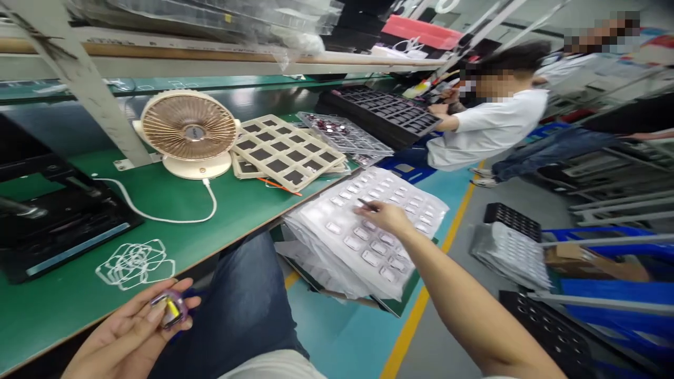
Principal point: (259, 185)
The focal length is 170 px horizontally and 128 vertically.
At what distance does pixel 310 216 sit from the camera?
475mm

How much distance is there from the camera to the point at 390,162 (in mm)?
1345

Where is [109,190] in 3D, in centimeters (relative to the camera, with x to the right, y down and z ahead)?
(-27.8, 1.3, 31.0)

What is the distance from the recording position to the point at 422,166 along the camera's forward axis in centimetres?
129.2

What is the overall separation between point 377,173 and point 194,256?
73.2 cm

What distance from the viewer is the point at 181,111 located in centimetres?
30.4

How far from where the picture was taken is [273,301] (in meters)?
0.400

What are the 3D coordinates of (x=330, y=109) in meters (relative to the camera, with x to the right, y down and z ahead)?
(0.306, -0.431, 0.713)

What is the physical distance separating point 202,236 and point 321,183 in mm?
332

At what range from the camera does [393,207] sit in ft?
1.324

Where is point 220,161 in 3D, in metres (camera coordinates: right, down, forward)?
(-0.094, -0.079, 0.405)

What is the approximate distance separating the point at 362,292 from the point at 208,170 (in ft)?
1.946

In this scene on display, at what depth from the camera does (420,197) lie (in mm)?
631

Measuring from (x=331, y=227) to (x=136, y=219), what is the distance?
0.460m

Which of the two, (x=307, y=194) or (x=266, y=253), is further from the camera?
(x=266, y=253)

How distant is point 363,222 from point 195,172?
0.505 metres

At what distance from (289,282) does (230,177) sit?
0.919 m

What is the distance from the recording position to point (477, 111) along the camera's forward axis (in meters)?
0.785

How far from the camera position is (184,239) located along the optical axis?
29.8cm
